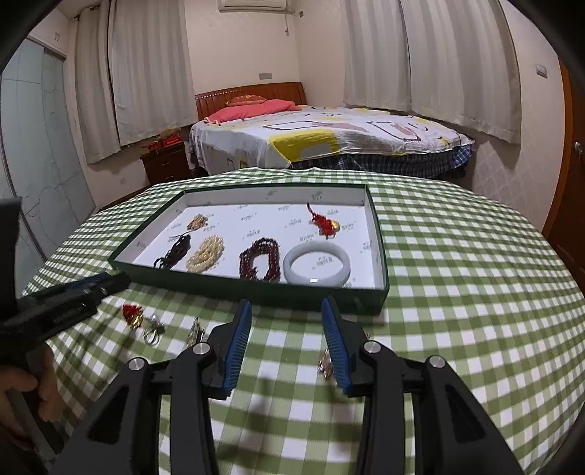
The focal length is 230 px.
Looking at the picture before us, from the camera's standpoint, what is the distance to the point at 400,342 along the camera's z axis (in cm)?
15.3

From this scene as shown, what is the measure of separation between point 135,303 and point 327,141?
62.5 cm

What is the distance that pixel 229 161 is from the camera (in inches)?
36.49

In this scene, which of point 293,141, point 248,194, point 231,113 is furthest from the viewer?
point 231,113

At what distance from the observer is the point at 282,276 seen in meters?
0.23

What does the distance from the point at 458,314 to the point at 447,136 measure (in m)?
1.31

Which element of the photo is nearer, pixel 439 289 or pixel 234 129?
pixel 439 289

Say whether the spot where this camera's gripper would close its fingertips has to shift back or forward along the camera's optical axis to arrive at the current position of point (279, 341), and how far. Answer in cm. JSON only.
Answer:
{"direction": "forward", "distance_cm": 4.1}

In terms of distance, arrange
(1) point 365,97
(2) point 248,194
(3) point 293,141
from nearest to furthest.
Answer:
(2) point 248,194 → (3) point 293,141 → (1) point 365,97

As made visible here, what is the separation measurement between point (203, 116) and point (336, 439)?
2.68 meters

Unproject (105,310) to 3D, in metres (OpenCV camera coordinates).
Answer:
(-0.225, 0.074, 0.207)

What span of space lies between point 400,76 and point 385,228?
1.74 metres

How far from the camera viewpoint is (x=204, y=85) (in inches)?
74.75

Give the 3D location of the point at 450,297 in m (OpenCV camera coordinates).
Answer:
(0.165, 0.047, 0.175)

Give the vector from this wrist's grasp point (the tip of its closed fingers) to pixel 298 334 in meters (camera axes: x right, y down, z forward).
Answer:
(0.010, 0.032, 0.045)

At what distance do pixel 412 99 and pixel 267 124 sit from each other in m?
1.28

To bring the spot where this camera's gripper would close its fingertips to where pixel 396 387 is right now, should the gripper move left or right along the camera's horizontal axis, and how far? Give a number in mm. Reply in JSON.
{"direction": "right", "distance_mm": 32}

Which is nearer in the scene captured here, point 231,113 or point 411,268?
point 411,268

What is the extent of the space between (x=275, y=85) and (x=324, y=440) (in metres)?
3.02

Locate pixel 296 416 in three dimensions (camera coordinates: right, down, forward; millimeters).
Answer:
(8, 111, 120)

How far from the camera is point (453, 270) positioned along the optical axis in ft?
0.66

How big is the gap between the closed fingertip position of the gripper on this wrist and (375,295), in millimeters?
75

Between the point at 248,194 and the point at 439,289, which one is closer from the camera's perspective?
the point at 439,289

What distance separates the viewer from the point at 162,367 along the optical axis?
0.06 meters

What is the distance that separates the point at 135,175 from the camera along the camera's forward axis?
202.1 cm

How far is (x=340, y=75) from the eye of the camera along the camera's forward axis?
1776 mm

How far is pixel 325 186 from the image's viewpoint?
328 mm
